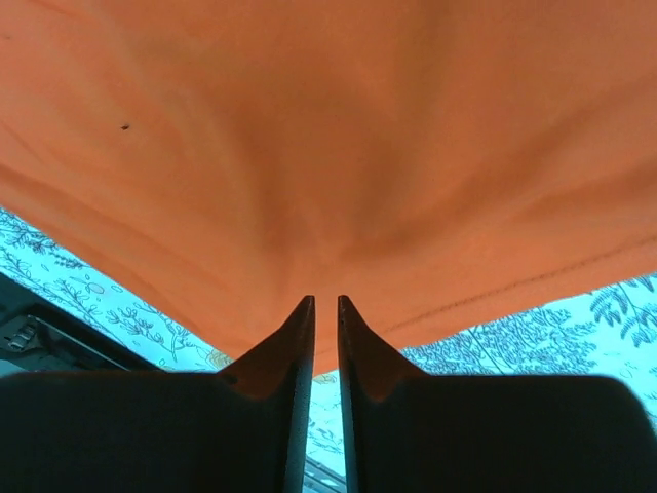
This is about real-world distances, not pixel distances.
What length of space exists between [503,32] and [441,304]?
0.386ft

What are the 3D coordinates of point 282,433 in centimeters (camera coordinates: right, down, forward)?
(-0.7, 3.0, 6.5)

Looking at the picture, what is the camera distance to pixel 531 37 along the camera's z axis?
0.343 feet

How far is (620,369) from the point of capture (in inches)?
7.99

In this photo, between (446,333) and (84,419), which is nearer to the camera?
(84,419)

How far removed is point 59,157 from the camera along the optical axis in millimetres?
160

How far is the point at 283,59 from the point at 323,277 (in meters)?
0.099

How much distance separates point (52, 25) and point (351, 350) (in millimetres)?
132

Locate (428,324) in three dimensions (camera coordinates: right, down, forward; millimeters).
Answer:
(50, 36, 201)

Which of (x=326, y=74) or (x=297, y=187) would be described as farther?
(x=297, y=187)

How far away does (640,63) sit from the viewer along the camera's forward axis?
4.12 inches

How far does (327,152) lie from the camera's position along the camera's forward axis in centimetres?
13.9

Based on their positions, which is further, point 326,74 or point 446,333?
point 446,333

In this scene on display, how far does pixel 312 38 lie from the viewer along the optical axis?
0.113 metres

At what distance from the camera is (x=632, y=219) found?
5.44 inches

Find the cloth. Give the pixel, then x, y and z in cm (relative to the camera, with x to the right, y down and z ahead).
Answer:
[329,154], at (0.0, -3.3, 14.0)

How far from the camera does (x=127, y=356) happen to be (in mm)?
289
